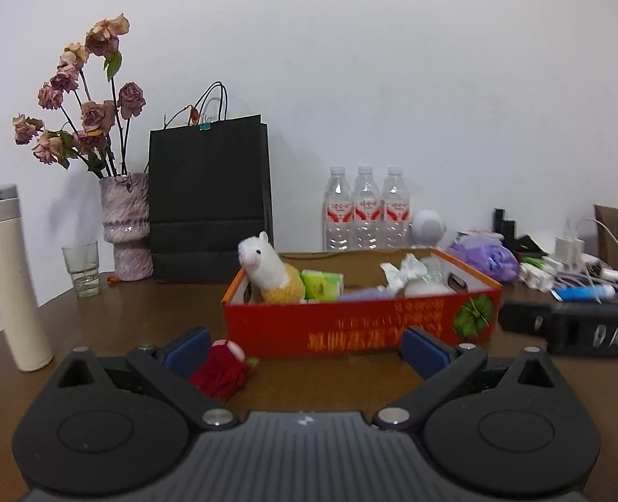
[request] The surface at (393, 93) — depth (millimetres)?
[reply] 605 millimeters
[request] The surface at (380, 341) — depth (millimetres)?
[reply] 308 millimeters
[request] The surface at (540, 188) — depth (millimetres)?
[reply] 650 millimeters
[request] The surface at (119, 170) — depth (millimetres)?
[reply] 555 millimeters
